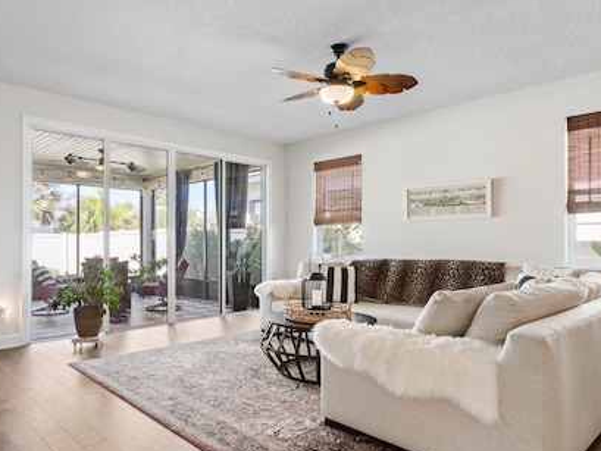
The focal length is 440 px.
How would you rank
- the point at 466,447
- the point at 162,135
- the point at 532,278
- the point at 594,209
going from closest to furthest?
the point at 466,447 < the point at 532,278 < the point at 594,209 < the point at 162,135

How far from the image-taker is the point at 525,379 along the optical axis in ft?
5.89

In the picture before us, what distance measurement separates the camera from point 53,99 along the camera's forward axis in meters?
4.34

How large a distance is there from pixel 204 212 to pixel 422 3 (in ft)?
12.3

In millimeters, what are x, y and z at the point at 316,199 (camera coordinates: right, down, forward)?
(200, -373, 6579)

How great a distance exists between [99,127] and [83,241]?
1303 mm

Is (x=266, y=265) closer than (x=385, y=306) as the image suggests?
No

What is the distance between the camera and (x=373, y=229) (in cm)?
584

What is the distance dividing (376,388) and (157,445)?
3.83ft

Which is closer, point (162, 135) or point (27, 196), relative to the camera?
point (27, 196)

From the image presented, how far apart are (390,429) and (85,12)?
10.4ft

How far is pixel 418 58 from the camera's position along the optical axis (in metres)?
3.95

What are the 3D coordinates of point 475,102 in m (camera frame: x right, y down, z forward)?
(1.83, -1.30, 5.13)

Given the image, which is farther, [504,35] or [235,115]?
[235,115]

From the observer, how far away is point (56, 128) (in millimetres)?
4369

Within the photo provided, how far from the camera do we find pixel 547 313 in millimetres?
2156

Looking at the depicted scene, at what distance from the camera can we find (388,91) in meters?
3.62

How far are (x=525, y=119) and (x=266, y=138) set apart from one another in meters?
3.27

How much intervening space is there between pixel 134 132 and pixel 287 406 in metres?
3.77

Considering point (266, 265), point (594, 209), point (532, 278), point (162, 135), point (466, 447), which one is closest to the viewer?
point (466, 447)

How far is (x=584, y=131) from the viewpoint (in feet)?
14.9

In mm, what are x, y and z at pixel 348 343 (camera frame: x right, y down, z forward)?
(233, 596, 2221)

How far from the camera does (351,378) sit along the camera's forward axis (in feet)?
7.55
